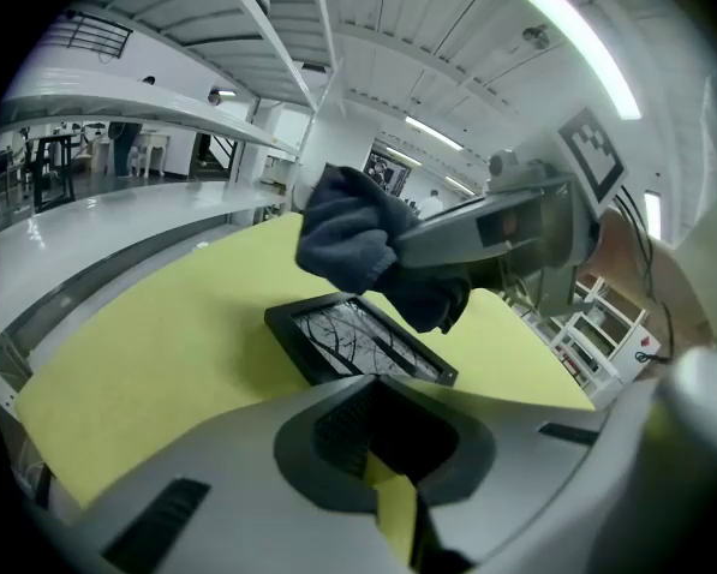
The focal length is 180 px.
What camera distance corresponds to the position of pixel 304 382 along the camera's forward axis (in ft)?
0.411

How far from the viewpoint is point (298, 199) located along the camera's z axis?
129.4 centimetres

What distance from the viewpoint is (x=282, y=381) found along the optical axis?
0.119 m

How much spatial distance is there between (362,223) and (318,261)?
0.037 m

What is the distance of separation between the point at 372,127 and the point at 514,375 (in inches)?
223.04

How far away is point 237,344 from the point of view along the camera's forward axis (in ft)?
0.419

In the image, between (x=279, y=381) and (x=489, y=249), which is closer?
(x=489, y=249)

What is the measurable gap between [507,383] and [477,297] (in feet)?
1.165

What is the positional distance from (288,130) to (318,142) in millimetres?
884

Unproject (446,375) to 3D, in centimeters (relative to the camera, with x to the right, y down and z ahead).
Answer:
(9.0, 9.2, 16.4)

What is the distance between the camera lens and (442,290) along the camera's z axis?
0.396 ft

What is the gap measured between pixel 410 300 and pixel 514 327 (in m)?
0.504

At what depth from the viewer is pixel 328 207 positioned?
12.0 centimetres

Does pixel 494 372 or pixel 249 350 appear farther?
pixel 494 372

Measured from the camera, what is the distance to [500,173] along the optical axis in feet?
0.350

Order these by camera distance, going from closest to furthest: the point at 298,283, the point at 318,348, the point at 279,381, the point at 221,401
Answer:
the point at 221,401
the point at 279,381
the point at 318,348
the point at 298,283

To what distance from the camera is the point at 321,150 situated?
401.7 centimetres

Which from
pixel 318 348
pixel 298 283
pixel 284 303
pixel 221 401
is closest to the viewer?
pixel 221 401

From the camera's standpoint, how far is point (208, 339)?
0.117 m

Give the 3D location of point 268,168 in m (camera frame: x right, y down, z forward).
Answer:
(-2.323, -3.007, 3.919)

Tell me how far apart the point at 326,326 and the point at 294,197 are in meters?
1.383

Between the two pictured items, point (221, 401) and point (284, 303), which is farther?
point (284, 303)

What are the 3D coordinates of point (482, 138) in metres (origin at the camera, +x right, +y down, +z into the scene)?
(2.274, -2.810, 2.393)
